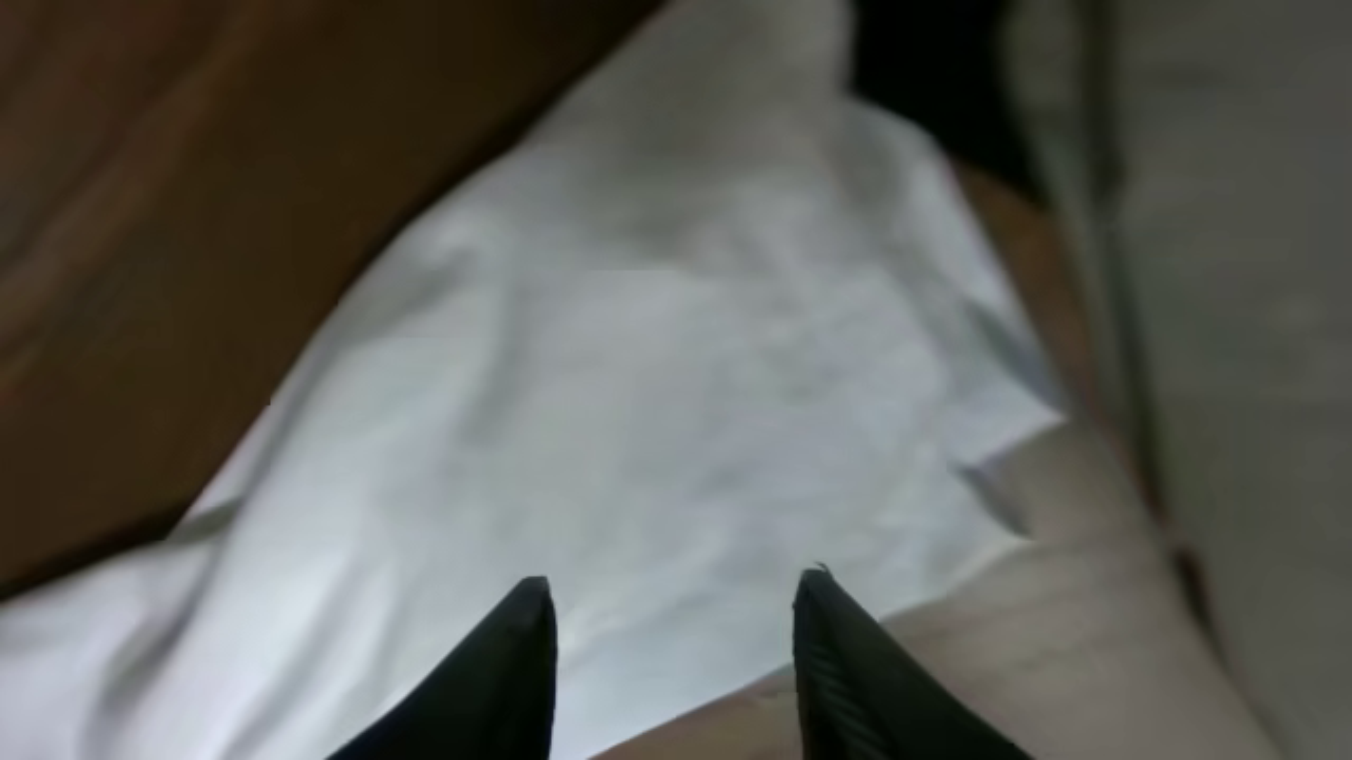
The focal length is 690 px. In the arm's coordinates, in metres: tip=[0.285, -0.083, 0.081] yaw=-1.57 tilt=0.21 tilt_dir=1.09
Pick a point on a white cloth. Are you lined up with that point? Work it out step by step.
White cloth: at (649, 391)
Where the gripper would land: (737, 397)
Offset right in the picture ≈ -0.024 m
Offset up in the picture ≈ 0.000 m
Picture right, in the arm's axes = (cos(yaw), sin(yaw)) = (cos(-1.57), sin(-1.57)) = (0.001, -1.000)
Picture up, in the arm's axes = (-sin(yaw), cos(yaw)) = (1.000, 0.001)
Move = offset right × picture right + offset up × picture up = -0.024 × (0.001, -1.000) + 0.000 × (1.000, 0.001) = (0.000, 0.024) m
Target = tip + move = (0.285, -0.083) + (0.000, 0.024) = (0.285, -0.059) m
Length of the move = √(0.000² + 0.024²) = 0.024 m
Lined up (within 0.02 m)? 0.024 ≥ 0.02, so no
